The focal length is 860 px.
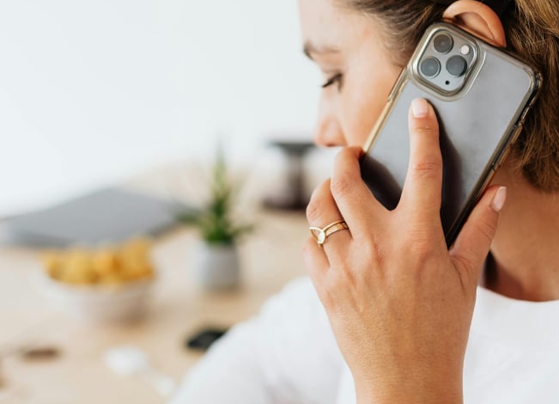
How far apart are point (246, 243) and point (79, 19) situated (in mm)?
1485

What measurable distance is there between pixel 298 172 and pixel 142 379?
97cm

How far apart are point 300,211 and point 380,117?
1.32 m

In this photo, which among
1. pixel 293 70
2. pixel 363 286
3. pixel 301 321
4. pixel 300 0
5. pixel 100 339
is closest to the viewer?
pixel 363 286

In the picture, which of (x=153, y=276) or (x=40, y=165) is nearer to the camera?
(x=153, y=276)

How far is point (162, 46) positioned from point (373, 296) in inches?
90.4

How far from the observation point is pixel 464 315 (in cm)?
71

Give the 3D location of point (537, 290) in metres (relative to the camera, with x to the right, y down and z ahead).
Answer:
(0.24, 0.08, 0.84)

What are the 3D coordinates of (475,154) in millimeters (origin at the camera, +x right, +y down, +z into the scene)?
(165, -41, 738)

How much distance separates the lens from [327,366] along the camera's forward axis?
108 centimetres

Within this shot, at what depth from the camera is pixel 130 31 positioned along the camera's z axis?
9.50 ft

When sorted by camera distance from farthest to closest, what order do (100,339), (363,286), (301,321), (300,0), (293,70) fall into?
(293,70) > (100,339) > (301,321) > (300,0) > (363,286)

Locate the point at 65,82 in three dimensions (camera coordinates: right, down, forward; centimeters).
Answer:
(-76, -42, 301)

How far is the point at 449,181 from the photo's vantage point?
753mm

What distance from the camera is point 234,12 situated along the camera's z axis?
2.75 metres

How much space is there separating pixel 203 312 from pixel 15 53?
76.0 inches

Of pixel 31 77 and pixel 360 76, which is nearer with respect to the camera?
pixel 360 76

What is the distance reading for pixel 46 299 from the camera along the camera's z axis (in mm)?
1476

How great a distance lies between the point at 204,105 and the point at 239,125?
0.14 m

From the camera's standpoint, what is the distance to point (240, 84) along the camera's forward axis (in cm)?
281

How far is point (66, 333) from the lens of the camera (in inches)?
53.2

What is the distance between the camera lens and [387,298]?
27.3 inches

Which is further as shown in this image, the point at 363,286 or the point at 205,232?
the point at 205,232
